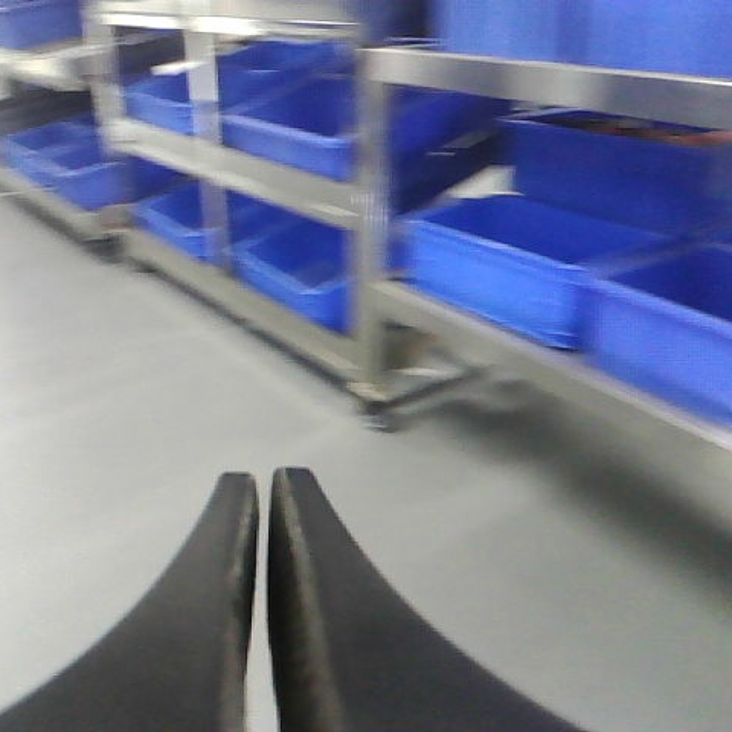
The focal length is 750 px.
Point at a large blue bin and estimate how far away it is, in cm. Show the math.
Location: (645, 183)
Edges: (621, 222), (634, 138)
Span in pixels = sqrt((634 - 621)^2 + (222 - 138)^2) = 85 px
Physical span: about 16.6 cm
Depth = focal length * physical span / span in pixels = 750 * 16.6 / 85 = 146.5 cm
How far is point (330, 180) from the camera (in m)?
1.762
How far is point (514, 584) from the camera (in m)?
1.347
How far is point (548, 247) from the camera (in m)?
1.639
